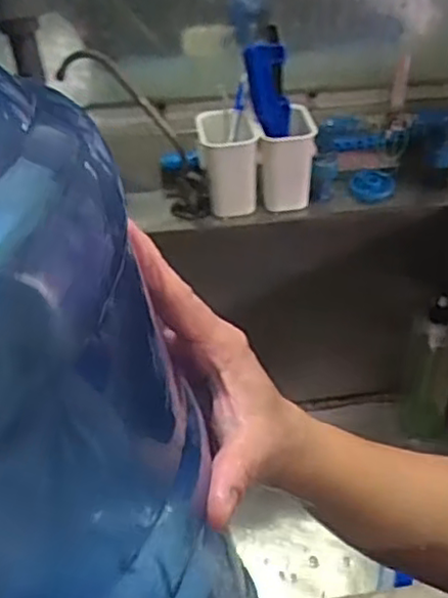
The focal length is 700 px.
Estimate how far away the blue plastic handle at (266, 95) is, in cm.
87.7
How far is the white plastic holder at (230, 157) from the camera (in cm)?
91.1
